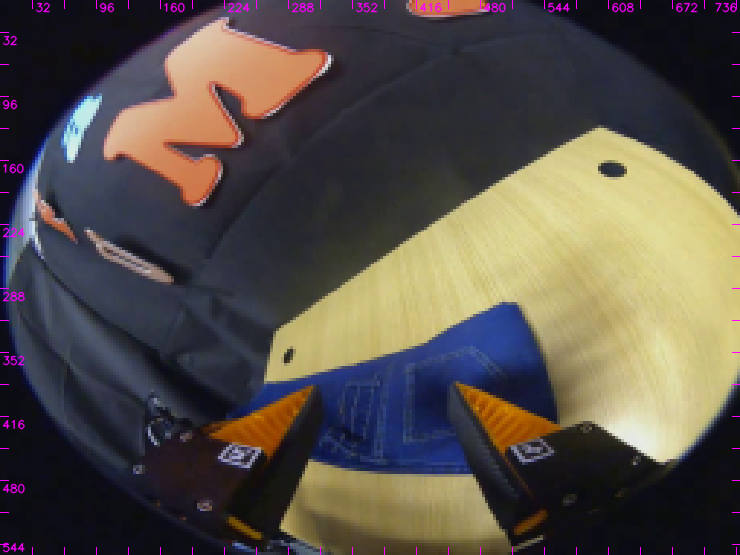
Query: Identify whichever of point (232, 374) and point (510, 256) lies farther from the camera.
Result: Point (232, 374)
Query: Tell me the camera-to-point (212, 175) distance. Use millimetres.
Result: 325 millimetres
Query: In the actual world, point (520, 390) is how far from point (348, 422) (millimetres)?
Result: 233 millimetres
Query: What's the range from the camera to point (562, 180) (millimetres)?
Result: 301 millimetres
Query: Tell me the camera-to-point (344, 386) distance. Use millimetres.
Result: 354 millimetres
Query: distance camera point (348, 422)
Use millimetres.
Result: 297 millimetres
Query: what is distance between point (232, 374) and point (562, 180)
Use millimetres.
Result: 1097 millimetres
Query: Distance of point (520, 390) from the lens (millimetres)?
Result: 178 millimetres
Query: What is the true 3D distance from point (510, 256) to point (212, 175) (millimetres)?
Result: 486 millimetres
